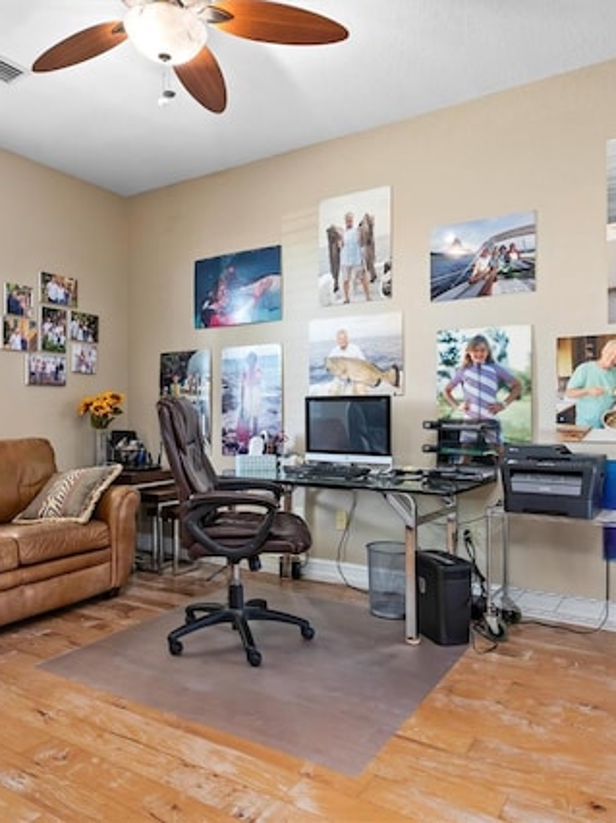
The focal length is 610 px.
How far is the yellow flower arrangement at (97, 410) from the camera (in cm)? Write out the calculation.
Edge pixels: (77, 410), (123, 411)
Physical size ≈ 34.3 cm
Apparent size = √((123 − 77)² + (411 − 410)²) = 46 px
Distance = focal length × physical size ÷ apparent size = 610 × 34.3 ÷ 46 = 454.8 cm
